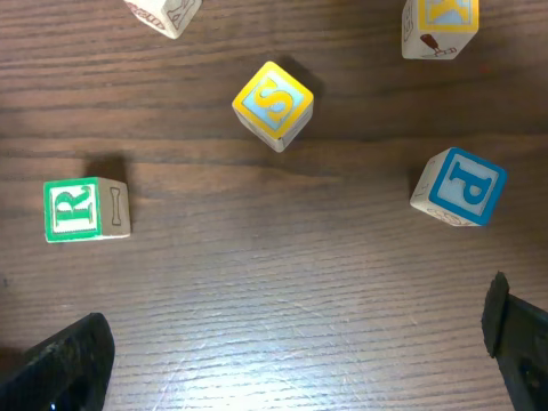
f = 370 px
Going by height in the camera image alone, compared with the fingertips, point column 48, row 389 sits lower.
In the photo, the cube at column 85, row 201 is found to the left of the gripper.
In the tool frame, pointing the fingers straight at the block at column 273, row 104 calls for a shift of 0.9 cm to the left and 4.0 cm up.
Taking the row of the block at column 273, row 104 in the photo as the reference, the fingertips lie below it.
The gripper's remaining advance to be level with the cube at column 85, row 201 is 9.1 cm.
